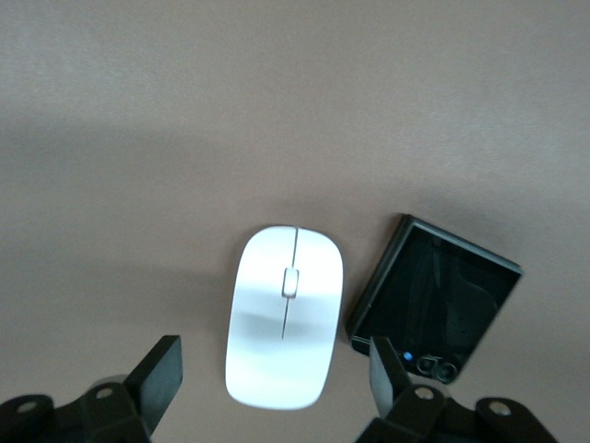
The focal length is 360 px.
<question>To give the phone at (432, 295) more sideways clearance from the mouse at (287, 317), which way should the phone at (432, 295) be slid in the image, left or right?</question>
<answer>right</answer>
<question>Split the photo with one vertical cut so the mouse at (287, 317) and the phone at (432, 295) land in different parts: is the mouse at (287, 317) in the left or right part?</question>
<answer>left</answer>
